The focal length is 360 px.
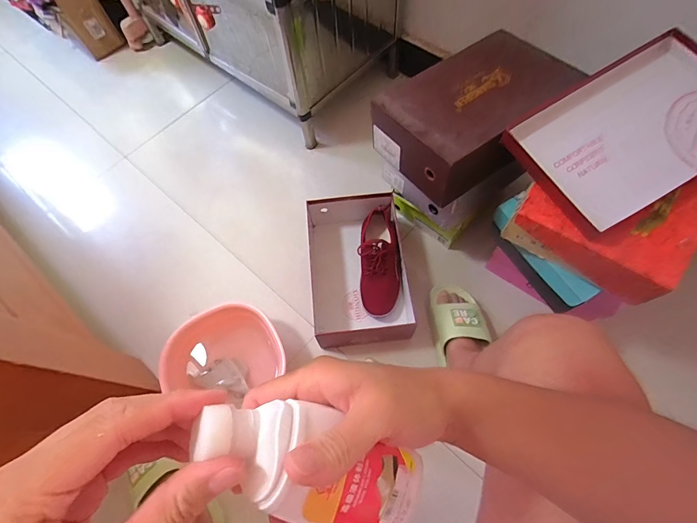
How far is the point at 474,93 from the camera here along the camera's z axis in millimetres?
660

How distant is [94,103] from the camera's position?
123.3 cm

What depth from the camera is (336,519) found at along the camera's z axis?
18.4 centimetres

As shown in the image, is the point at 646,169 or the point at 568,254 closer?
the point at 568,254

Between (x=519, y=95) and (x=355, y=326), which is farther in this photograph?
(x=355, y=326)

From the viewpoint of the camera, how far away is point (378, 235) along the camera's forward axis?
2.929 feet

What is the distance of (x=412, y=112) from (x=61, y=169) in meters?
1.07

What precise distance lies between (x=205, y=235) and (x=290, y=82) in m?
0.45

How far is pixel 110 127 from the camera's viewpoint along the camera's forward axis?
1177 millimetres

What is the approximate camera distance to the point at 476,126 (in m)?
0.60

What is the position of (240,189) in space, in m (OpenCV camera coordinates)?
(-0.310, -0.205, 1.038)

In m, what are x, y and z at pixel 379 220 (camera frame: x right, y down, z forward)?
(0.076, -0.100, 0.904)

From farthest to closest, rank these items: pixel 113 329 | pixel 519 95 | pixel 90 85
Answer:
pixel 90 85, pixel 113 329, pixel 519 95

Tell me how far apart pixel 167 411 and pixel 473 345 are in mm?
656

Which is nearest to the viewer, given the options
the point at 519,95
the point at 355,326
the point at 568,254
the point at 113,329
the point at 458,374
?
the point at 458,374

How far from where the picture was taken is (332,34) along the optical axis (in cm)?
88.9

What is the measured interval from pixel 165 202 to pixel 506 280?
36.13 inches

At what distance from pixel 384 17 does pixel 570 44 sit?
0.50 m

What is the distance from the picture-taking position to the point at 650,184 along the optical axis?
2.291ft

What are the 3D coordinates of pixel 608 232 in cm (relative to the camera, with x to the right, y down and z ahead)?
(37.9, -4.1, 53.0)

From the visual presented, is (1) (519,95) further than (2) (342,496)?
Yes

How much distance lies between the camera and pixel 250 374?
2.524ft

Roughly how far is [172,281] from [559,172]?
0.90 metres
